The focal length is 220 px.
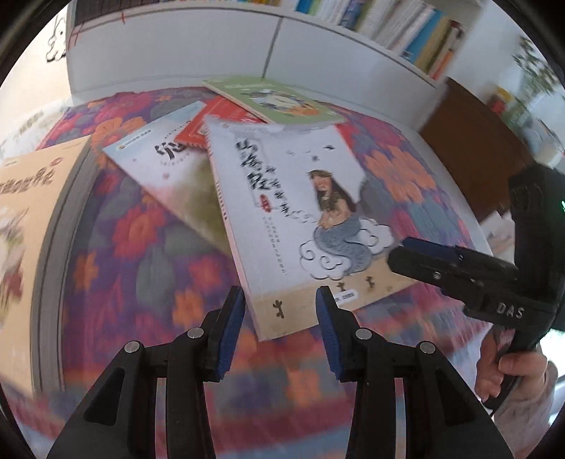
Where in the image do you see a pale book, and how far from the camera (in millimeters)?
[163,162], 203 millimeters

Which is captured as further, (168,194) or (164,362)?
(168,194)

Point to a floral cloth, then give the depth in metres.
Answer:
(146, 254), 0.150 metres

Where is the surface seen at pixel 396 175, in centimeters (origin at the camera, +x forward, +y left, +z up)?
(32.4, -19.0, 9.1)

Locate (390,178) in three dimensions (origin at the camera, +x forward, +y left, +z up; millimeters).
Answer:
(313, -172, 82)

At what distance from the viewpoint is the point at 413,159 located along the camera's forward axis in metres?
0.394

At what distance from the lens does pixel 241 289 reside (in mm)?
113

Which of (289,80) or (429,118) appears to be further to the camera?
(429,118)

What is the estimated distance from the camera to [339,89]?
45.1 centimetres

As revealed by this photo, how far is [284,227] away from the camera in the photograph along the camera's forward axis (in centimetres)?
19.1

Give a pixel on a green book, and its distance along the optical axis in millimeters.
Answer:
(275, 99), 332 millimeters

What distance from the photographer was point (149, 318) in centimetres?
12.6

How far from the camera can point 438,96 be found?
444 mm

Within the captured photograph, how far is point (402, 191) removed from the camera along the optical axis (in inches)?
11.98

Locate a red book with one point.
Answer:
(217, 118)

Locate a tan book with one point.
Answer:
(28, 219)

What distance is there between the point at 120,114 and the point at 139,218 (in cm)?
22.3

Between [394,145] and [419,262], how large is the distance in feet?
1.209

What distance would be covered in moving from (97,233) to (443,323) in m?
0.377

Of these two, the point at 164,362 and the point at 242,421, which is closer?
the point at 164,362

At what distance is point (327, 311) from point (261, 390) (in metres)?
0.088

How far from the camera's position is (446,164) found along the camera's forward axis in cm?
47.6
